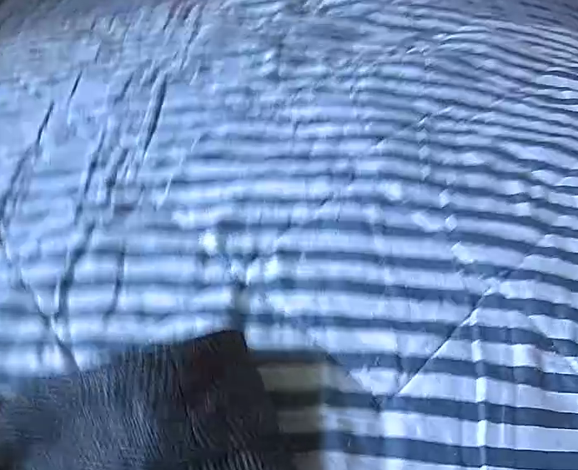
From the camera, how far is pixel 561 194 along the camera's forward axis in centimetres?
33.6

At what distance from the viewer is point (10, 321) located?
276mm

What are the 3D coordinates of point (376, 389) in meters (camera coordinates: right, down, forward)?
(0.044, 0.072, 0.239)

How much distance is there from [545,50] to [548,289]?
0.359 meters

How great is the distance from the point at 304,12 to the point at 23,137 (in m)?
0.322

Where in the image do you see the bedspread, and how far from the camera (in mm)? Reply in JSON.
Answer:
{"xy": [477, 273], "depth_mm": 286}

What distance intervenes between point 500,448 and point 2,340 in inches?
11.08

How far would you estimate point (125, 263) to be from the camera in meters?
0.301

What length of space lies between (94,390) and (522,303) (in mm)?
234

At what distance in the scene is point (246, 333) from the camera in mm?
263

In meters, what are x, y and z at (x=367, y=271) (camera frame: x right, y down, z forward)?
(0.044, 0.019, 0.287)

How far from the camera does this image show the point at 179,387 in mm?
211

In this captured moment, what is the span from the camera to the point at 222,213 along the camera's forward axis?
323mm

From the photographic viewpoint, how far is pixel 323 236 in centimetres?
30.6

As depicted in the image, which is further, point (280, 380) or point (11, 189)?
point (11, 189)

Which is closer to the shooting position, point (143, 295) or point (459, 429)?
point (459, 429)

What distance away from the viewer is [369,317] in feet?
0.875
